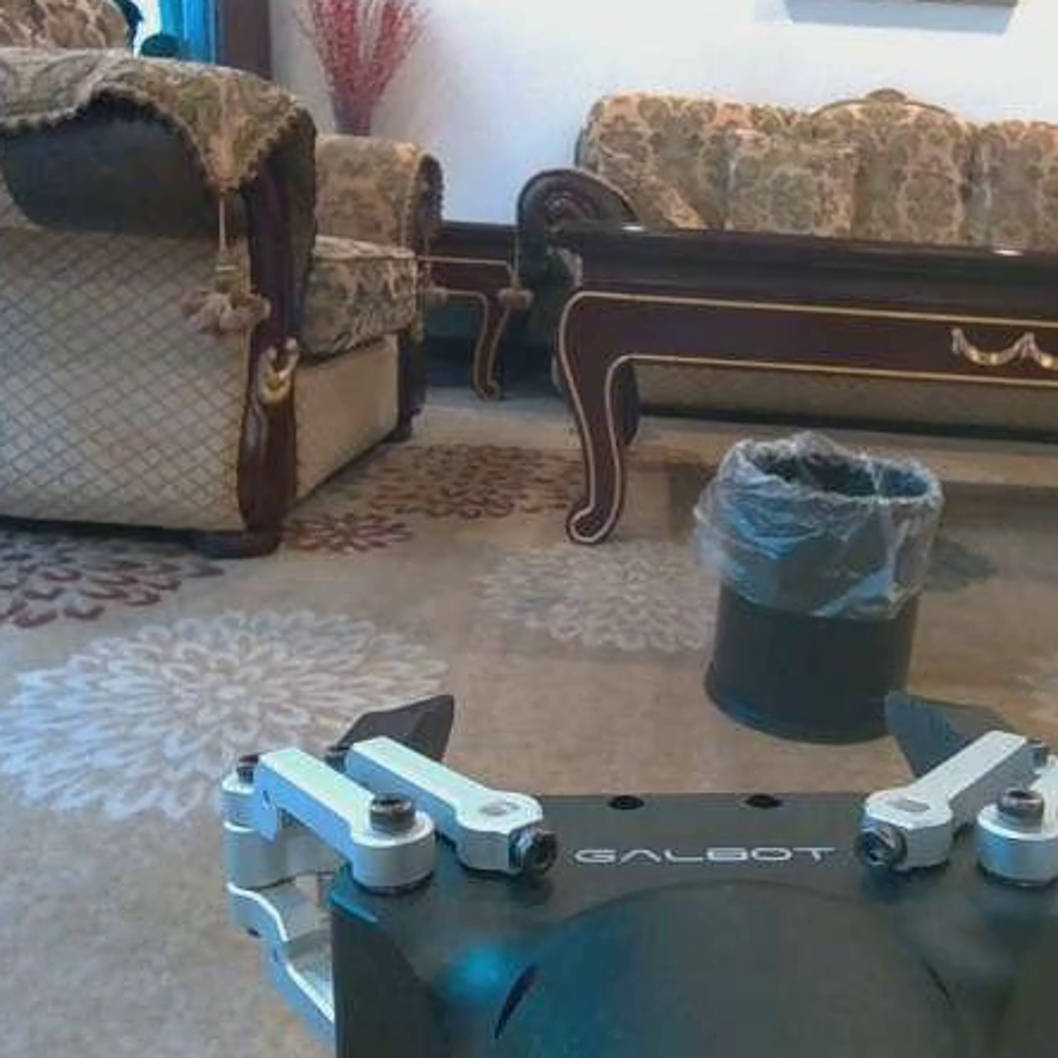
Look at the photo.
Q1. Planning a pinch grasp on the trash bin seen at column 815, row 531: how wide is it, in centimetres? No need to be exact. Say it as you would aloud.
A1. Twenty-two centimetres

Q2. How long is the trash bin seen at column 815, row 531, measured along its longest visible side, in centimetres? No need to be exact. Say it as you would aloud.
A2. Thirty-four centimetres

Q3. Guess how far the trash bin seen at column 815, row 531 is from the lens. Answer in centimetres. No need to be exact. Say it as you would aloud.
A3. Ninety-three centimetres

